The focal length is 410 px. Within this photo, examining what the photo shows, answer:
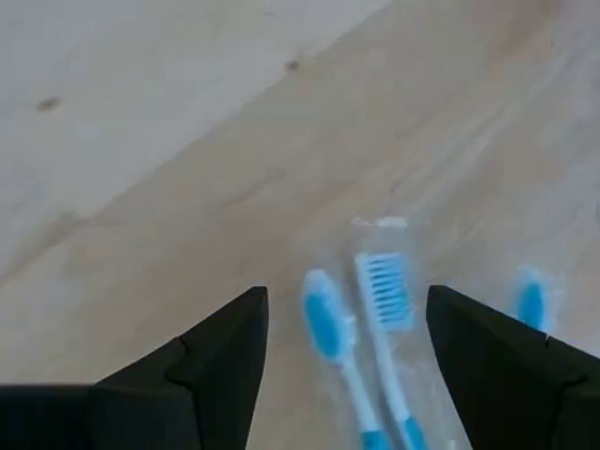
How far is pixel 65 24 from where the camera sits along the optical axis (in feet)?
0.456

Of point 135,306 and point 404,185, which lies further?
point 404,185

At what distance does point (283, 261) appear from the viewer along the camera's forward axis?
0.155 metres

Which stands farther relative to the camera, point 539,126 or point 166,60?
point 539,126

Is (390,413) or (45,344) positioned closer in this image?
(45,344)

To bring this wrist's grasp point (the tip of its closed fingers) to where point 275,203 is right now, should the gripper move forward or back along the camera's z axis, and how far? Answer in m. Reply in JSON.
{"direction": "forward", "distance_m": 0.046}

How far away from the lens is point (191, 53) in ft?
0.488

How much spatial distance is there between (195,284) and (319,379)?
0.061m

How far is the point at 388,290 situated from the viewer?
16.5 centimetres

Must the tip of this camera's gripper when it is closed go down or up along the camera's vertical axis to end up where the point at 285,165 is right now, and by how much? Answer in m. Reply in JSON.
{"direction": "up", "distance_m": 0.043}

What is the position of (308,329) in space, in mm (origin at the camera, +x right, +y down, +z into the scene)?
(3, 41, 157)

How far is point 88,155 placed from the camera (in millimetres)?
140

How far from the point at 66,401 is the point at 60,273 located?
0.118 metres

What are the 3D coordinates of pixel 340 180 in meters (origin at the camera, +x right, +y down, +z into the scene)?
(0.016, -0.018, 0.161)

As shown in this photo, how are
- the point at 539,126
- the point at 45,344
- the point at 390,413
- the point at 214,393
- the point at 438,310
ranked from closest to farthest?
the point at 214,393, the point at 438,310, the point at 45,344, the point at 390,413, the point at 539,126

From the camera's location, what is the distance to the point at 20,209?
135 millimetres

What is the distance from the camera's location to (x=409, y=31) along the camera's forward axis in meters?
0.170

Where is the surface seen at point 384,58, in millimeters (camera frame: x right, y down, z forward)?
(35, -69, 167)

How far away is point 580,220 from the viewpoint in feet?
0.618

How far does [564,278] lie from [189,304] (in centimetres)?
16.8

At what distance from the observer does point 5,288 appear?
133mm

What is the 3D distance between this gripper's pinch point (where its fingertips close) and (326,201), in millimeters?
58

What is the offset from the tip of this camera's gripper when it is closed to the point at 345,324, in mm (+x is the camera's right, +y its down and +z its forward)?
(6, 19, 49)

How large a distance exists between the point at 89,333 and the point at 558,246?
200 mm

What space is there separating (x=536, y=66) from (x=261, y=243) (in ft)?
0.497

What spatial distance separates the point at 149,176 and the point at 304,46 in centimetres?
7.8

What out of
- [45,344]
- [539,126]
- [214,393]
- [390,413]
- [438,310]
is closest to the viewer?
[214,393]
